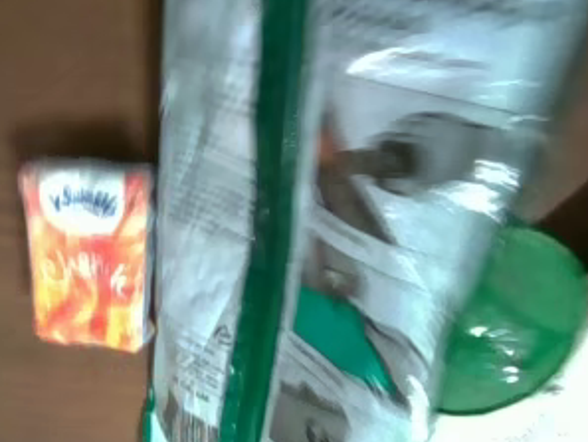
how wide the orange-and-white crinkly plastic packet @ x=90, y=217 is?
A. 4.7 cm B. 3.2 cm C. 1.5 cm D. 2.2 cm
A

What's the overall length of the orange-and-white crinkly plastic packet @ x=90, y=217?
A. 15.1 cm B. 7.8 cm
B

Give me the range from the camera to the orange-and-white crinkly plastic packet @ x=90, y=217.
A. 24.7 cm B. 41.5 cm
A

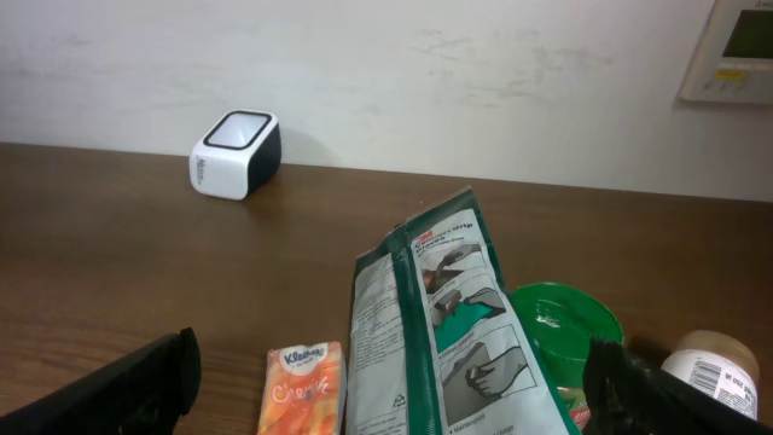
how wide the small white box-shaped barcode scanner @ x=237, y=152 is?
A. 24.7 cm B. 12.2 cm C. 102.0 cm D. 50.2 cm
B

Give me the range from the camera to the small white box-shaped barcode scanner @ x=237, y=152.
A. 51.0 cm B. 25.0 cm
A

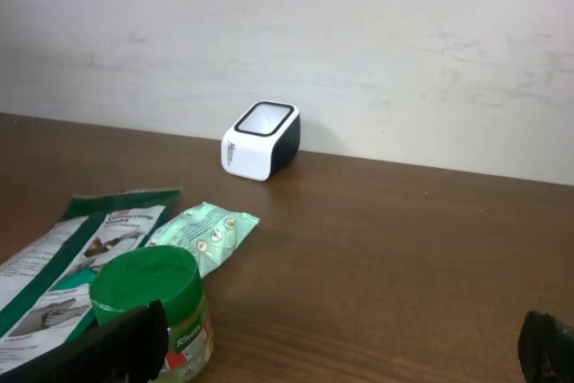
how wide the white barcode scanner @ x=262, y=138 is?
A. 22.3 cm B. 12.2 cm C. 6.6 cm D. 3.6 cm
B

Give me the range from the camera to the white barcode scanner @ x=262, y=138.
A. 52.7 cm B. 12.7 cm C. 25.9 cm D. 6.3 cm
A

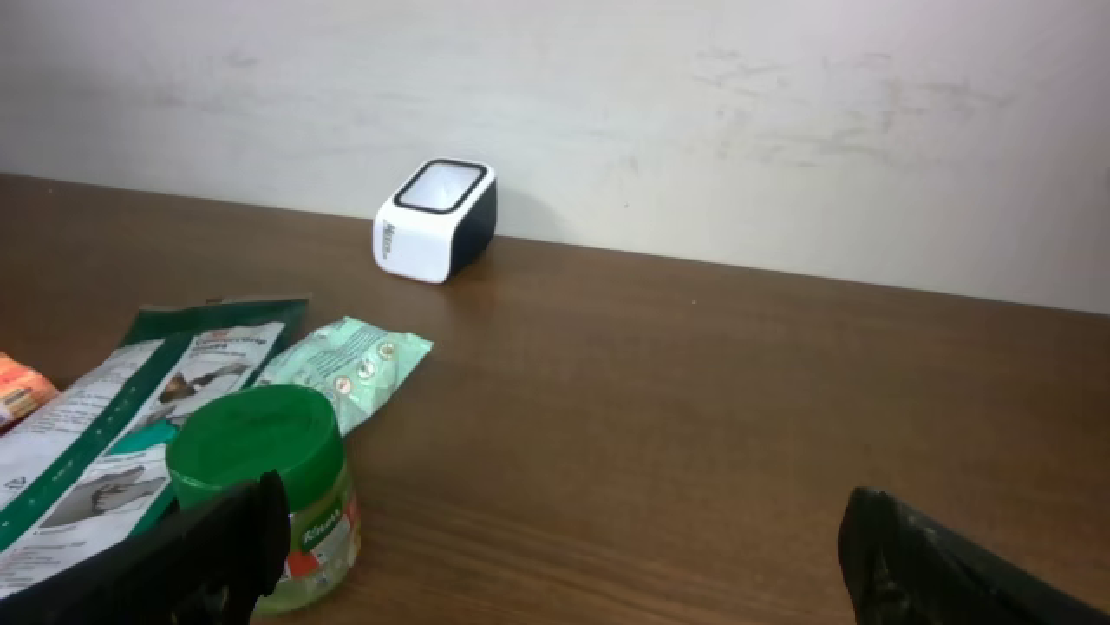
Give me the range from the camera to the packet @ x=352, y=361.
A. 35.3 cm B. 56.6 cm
A

